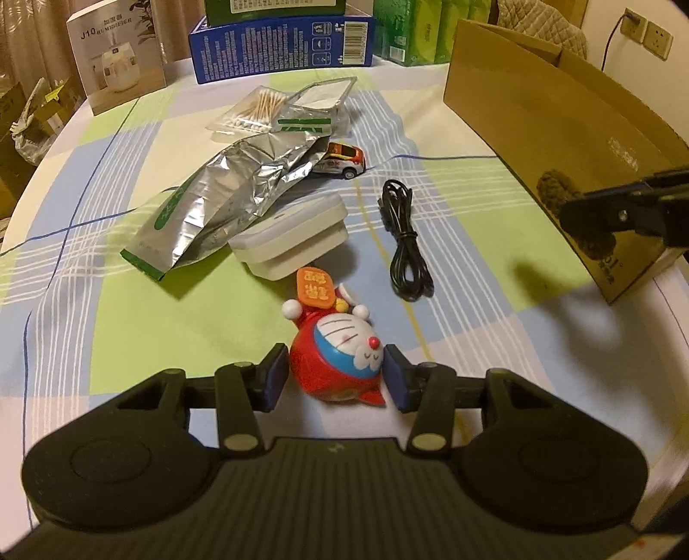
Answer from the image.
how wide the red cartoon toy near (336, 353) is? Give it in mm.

38

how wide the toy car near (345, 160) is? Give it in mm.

36

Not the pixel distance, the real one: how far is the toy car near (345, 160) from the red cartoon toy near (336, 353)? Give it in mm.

188

